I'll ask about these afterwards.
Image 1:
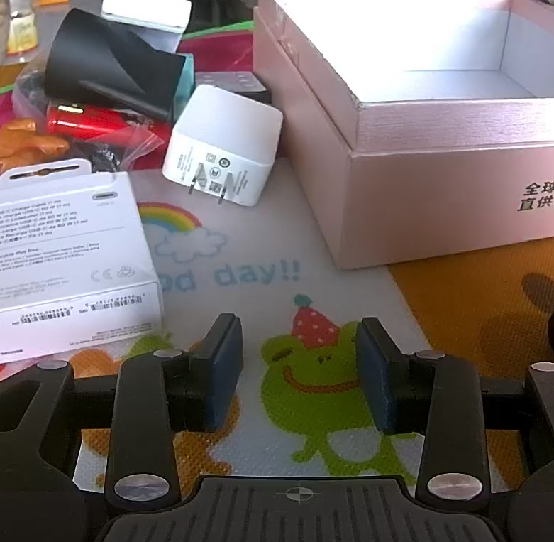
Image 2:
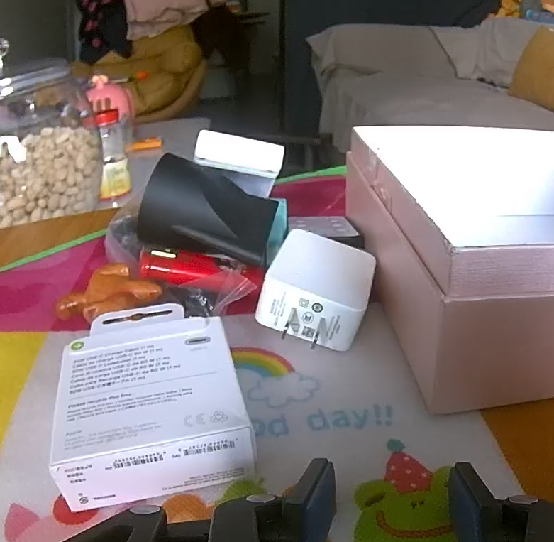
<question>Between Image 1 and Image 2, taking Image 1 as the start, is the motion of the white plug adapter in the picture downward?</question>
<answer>yes</answer>
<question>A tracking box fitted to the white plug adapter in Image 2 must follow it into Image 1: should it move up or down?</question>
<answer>up</answer>
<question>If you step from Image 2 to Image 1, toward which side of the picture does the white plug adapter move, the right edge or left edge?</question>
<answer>left edge</answer>
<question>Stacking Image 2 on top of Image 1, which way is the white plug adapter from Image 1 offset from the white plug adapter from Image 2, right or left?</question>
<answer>left</answer>
